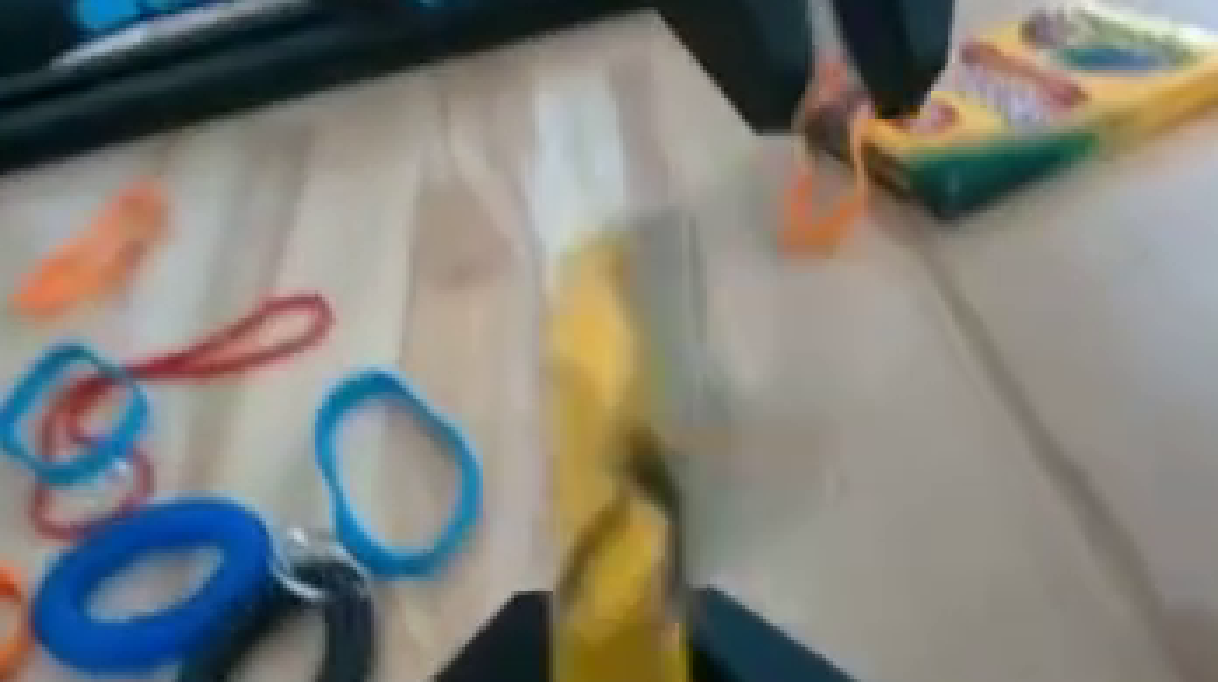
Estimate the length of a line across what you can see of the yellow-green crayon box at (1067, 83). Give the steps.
Real size ≈ 10.3 cm
Opposite edges: (870, 166), (1199, 28)
Size in the image = √((1199 - 870)² + (166 - 28)²) = 357 px
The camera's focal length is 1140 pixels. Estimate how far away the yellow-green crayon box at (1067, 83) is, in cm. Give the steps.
Distance = focal length × real size / size in the image = 1140 × 10.3 / 357 = 32.9 cm
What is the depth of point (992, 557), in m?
0.21
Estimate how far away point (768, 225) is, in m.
0.32
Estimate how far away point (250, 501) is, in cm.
27.7
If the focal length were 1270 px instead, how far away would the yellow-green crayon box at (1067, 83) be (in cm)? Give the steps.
Distance = focal length × real size / size in the image = 1270 × 10.3 / 357 = 36.6 cm
